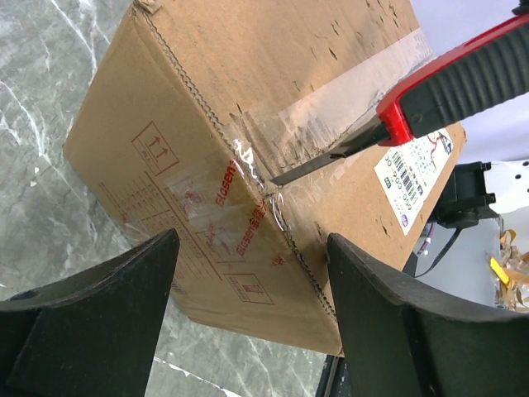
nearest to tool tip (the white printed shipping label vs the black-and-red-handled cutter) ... the black-and-red-handled cutter
